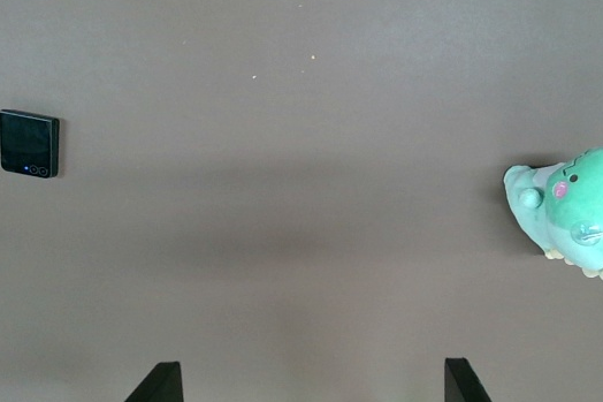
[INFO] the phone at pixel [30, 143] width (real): 8.1 centimetres
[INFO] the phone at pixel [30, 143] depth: 59.9 centimetres
